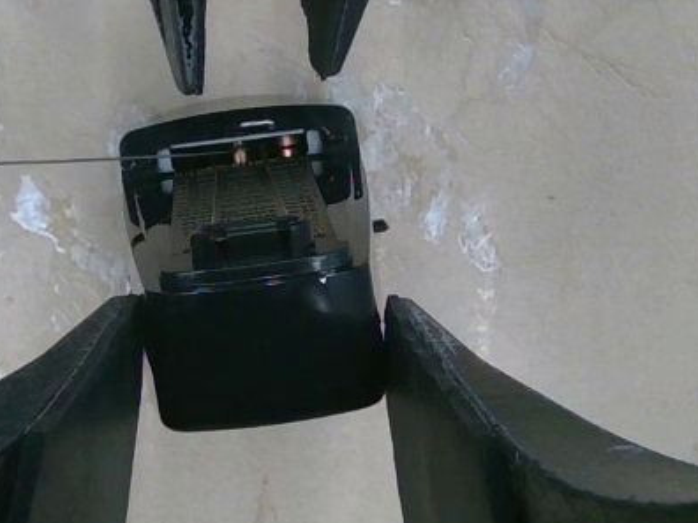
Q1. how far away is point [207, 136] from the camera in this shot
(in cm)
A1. It's 24.8 cm away.

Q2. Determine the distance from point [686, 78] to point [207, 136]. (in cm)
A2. Roughly 21.4 cm in a straight line.

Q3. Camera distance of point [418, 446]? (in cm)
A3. The depth is 11.4 cm.

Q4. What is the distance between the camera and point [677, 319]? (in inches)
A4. Estimated at 13.8 in.

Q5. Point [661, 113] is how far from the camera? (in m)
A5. Somewhere near 0.339 m.

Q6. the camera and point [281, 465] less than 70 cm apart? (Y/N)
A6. Y.

